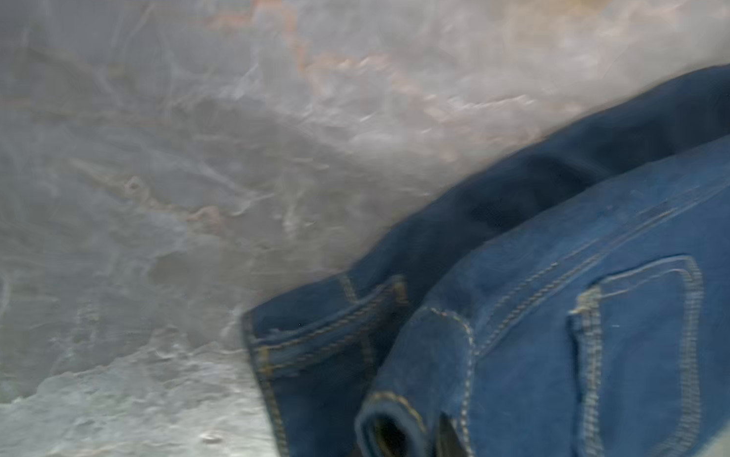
The real-world distance between the spot at x=218, y=252 and the spot at x=386, y=117 is approximately 89 mm.
In camera coordinates, the spot at x=386, y=117 has a depth of 153 mm.
The estimated depth of the spot at x=218, y=252 from the camera is 131 mm.
Between the spot at x=693, y=244 and the spot at x=291, y=279, the object deeper in the scene is the spot at x=693, y=244.
Relative to the camera, the spot at x=647, y=314 sits at a depth of 186 mm.
Of the spot at x=554, y=147 and the spot at x=443, y=433, the one sitting further away is the spot at x=554, y=147.
